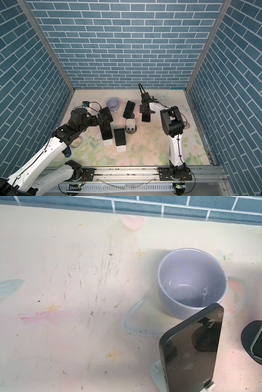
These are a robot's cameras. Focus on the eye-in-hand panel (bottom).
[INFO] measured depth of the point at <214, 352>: 21.0 cm
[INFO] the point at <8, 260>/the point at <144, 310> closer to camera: the point at <144, 310>
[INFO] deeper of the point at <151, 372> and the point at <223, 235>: the point at <223, 235>
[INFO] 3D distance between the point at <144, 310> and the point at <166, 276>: 7.3 cm
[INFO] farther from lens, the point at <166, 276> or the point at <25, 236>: the point at <25, 236>
